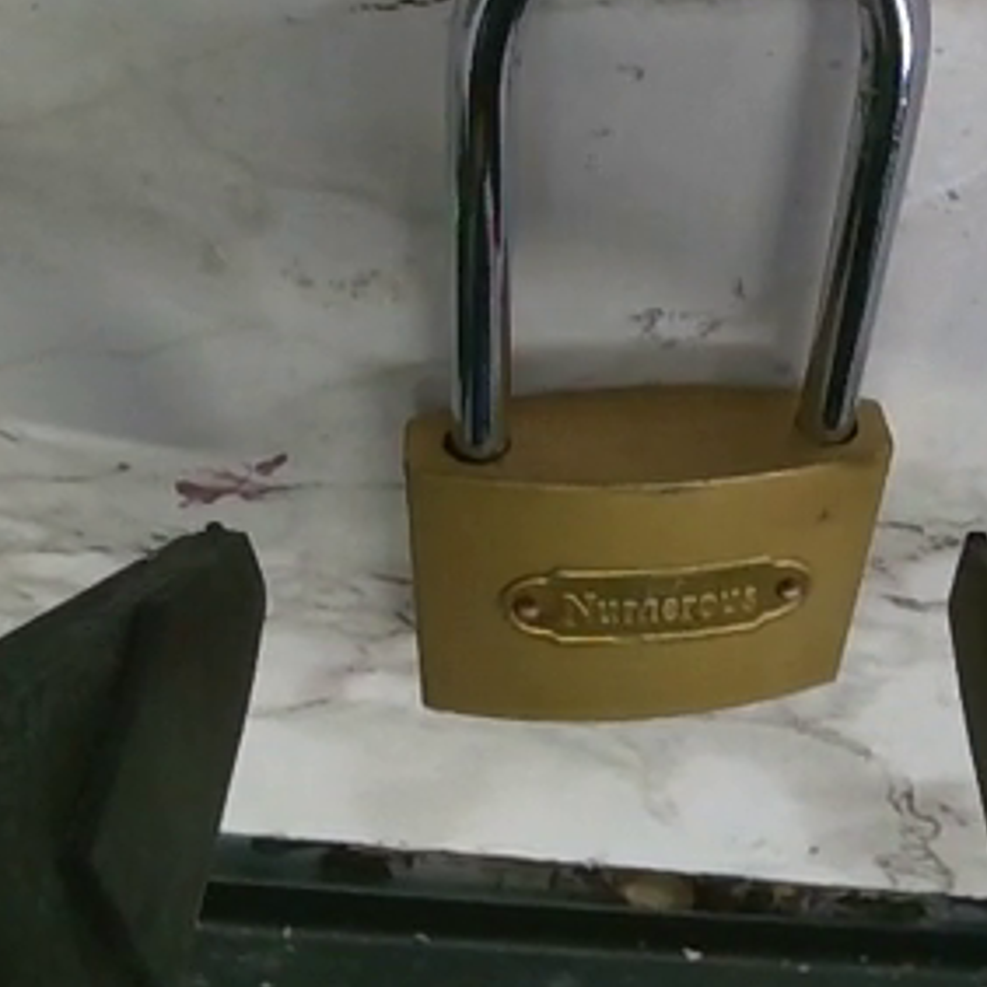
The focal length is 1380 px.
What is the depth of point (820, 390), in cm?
15.9
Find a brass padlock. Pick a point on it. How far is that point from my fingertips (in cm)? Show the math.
Where the fingertips would meet: pixel (600, 555), depth ≈ 14.9 cm
Brass padlock: pixel (631, 554), depth ≈ 16.2 cm
Forward = object depth - fingertip depth = 16.2 - 14.9 = 1.3 cm
Right of the fingertips ≈ 0.3 cm
Down from the fingertips ≈ 0.2 cm
Total distance = √(forward² + right² + down²) = √(1.3² + 0.3² + 0.2²) = 1.3 cm
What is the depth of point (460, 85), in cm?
12.9
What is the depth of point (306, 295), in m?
0.151
